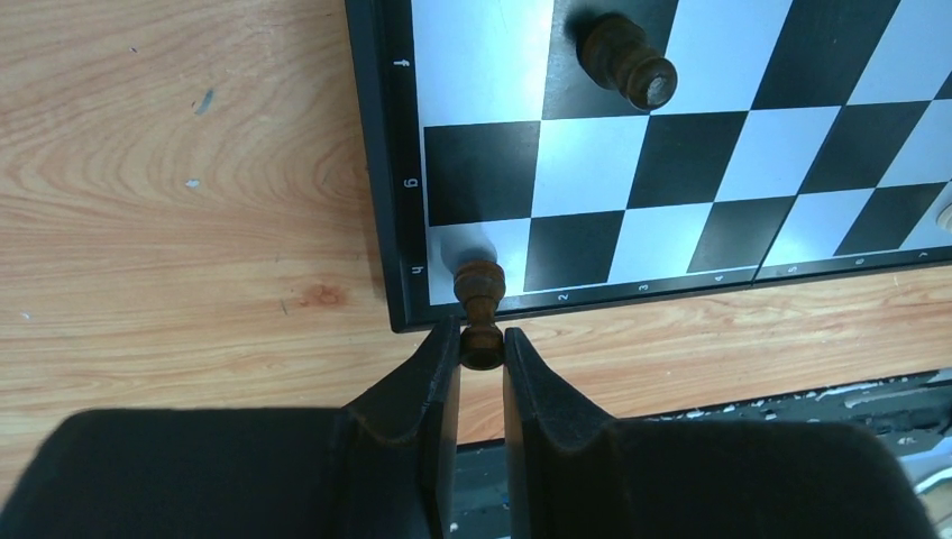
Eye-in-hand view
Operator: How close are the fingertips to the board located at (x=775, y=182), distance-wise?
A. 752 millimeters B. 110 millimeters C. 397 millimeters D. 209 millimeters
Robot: B
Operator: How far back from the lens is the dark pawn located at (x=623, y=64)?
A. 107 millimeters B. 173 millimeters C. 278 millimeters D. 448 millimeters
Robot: A
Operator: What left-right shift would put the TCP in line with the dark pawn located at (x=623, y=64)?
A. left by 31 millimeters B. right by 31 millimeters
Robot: B
